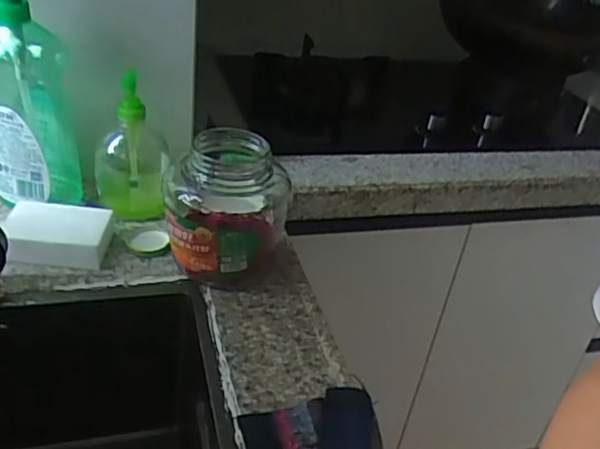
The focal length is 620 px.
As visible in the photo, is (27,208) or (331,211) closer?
(27,208)

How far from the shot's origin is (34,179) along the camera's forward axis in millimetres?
677

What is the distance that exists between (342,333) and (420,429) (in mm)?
392

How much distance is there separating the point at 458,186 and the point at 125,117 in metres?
0.50

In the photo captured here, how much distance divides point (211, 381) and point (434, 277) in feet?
2.02

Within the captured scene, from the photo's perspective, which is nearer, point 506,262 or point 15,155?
point 15,155

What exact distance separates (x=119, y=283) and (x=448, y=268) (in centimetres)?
61.5

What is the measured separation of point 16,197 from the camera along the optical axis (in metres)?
0.70

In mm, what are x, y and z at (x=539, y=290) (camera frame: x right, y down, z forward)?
(459, 126, 1190)

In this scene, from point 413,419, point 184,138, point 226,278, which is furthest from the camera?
point 413,419

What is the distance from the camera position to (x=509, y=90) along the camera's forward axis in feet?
3.79

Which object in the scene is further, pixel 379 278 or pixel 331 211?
pixel 379 278

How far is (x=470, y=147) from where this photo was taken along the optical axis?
1.07 m

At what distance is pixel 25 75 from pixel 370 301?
65.9 centimetres

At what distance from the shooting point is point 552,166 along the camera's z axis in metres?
1.04

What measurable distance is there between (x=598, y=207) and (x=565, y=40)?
1.300 ft

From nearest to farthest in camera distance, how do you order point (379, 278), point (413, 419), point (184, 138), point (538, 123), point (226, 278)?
point (226, 278), point (184, 138), point (379, 278), point (538, 123), point (413, 419)

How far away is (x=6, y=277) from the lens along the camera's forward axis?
61.6 centimetres

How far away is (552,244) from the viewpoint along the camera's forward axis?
43.68 inches

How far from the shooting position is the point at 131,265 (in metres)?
0.66

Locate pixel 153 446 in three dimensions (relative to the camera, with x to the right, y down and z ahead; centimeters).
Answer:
(-16.5, 25.0, 70.2)

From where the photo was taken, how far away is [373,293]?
105.5 centimetres

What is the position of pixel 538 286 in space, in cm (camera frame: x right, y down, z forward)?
(45.1, 11.7, 117.8)
